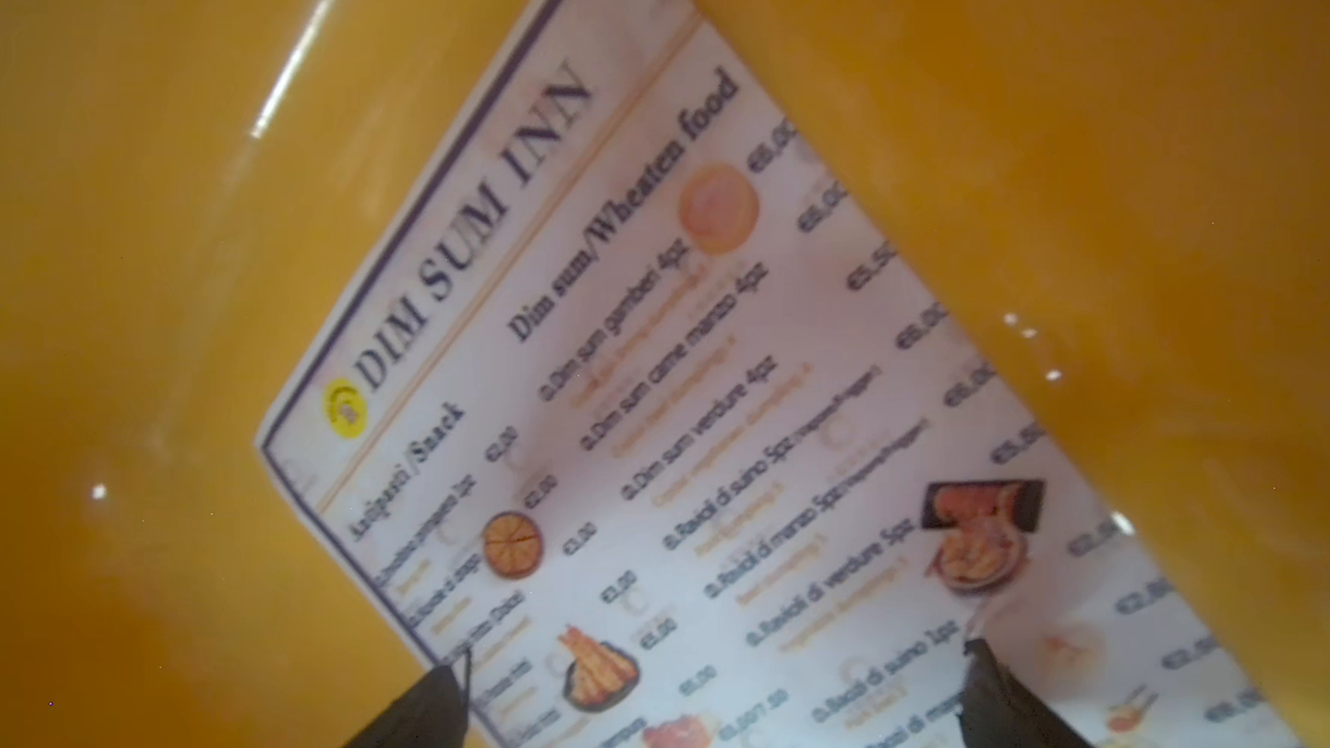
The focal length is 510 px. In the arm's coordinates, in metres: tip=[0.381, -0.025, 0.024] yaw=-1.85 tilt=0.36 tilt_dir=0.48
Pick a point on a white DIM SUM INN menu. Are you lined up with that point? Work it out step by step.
White DIM SUM INN menu: at (654, 451)
Going straight down, the gripper lands at: (726, 651)
Error right in the picture ≈ -0.015 m
Error up in the picture ≈ 0.041 m
Picture right, in the arm's axes = (cos(yaw), sin(yaw)) = (cos(-1.85), sin(-1.85)) = (-0.276, -0.961)
Picture up, in the arm's axes = (-sin(yaw), cos(yaw)) = (0.961, -0.276)
Move = error right × picture right + error up × picture up = -0.015 × (-0.276, -0.961) + 0.041 × (0.961, -0.276) = (0.044, 0.003) m
New position = tip + move = (0.381, -0.025) + (0.044, 0.003) = (0.425, -0.022) m
Distance to move = √(0.044² + 0.003²) = 0.044 m
Lined up (within 0.02 m)? 0.044 ≥ 0.02, so no
